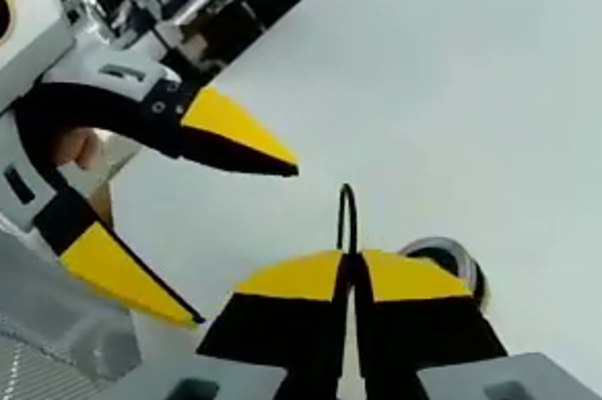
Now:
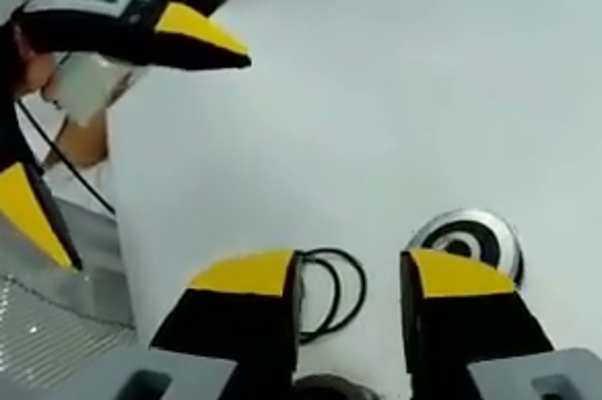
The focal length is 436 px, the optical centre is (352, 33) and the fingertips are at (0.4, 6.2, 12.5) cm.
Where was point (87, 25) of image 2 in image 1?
[111, 106]
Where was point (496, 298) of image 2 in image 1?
[448, 301]
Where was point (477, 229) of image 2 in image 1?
[440, 255]
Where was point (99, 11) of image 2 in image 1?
[122, 91]
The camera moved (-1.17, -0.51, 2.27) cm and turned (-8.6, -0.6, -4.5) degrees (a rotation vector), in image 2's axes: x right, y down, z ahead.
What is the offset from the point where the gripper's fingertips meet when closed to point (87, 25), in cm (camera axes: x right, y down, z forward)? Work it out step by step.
In image 1: (111, 106)
Lens distortion: too large to triangulate
Estimated depth ≈ 19.4 cm
Right of the camera ≈ -13.6 cm
Down from the camera ≈ -0.4 cm
Offset = (right, down, depth) − fingertips = (-13.6, -0.4, 19.4) − (0.4, 6.2, 12.5) = (-14.0, -6.6, 6.9) cm
Between the fingers? no
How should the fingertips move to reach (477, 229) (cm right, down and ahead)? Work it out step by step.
In image 1: (440, 255)
Lens distortion: too large to triangulate
Estimated depth ≈ 13.5 cm
Right of the camera ≈ 4.3 cm
Down from the camera ≈ 6.8 cm
Offset = (right, down, depth) − fingertips = (4.3, 6.8, 13.5) − (0.4, 6.2, 12.5) = (3.9, 0.6, 1.0) cm
Between the fingers? maybe
